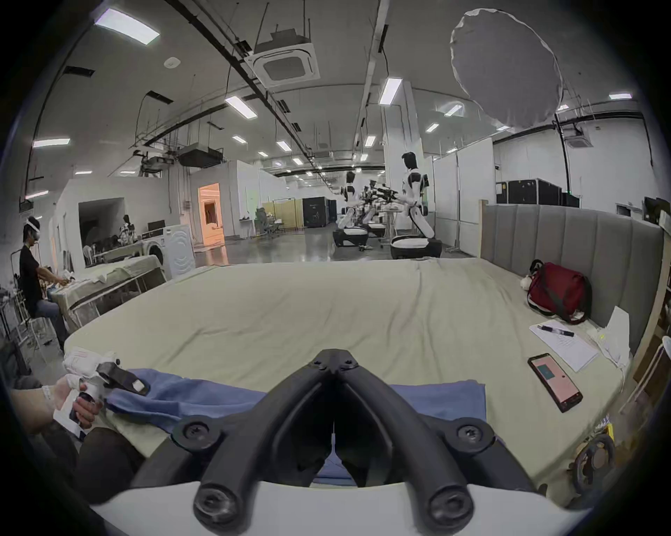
viewer distance to the spot at pixel (177, 242) = 7.2 ft
the spot at pixel (356, 98) rearward offset from the spot at pixel (403, 290) = 14.8 ft
less depth (the spot at pixel (399, 242) vs the spot at pixel (339, 253)) = the spot at pixel (399, 242)
farther item, the spot at pixel (310, 110) vs the spot at pixel (392, 342) = the spot at pixel (310, 110)
distance the spot at pixel (392, 342) to the spot at pixel (399, 242) = 7.6 ft
